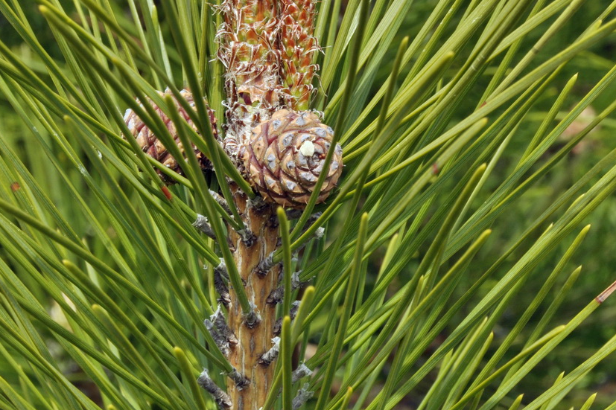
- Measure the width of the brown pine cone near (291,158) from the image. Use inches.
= 0.7
